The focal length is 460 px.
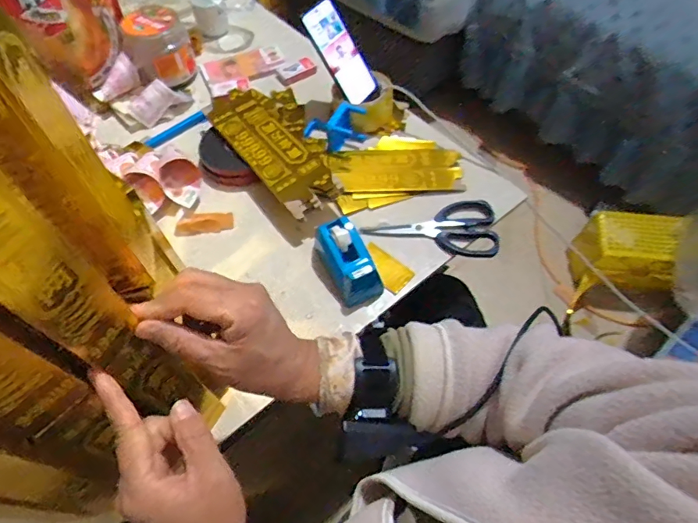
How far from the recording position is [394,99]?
791 mm

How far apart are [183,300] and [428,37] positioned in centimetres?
127.1

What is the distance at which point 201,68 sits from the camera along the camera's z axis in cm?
84.6

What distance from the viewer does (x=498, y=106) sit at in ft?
4.93

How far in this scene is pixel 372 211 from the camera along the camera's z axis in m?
0.66

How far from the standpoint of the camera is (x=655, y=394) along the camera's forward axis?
259mm

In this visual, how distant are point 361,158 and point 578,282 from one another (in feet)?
2.42

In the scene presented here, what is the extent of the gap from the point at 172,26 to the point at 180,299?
0.65 metres

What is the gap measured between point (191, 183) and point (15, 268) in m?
0.48

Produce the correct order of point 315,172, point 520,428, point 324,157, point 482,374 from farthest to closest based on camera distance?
point 324,157, point 315,172, point 482,374, point 520,428

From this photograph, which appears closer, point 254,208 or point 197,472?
point 197,472

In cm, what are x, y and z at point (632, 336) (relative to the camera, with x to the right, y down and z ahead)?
(65.3, 17.4, 106.7)

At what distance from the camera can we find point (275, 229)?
2.181 ft

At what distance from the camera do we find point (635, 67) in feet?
3.55

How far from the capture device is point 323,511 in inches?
31.93

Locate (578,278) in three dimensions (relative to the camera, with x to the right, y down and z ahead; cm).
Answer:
(56.7, 4.2, 114.4)

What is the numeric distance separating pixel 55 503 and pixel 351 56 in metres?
0.68

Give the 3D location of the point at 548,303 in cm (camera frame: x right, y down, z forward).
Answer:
(51.7, 10.8, 119.8)

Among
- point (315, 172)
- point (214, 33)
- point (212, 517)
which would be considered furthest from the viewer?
point (214, 33)

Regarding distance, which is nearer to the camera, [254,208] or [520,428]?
[520,428]

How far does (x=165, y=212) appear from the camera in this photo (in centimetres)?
67.5

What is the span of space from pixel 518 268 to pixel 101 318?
1.05 m

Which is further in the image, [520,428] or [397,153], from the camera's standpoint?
[397,153]
